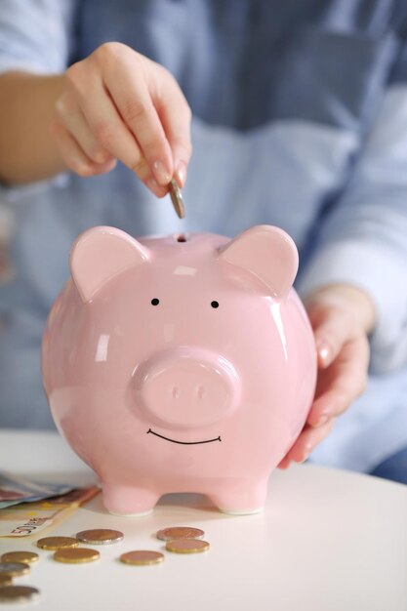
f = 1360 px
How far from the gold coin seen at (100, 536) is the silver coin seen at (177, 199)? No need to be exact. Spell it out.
nineteen centimetres
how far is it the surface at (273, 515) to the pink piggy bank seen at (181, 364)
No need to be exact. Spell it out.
eleven centimetres
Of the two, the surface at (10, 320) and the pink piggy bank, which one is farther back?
the surface at (10, 320)
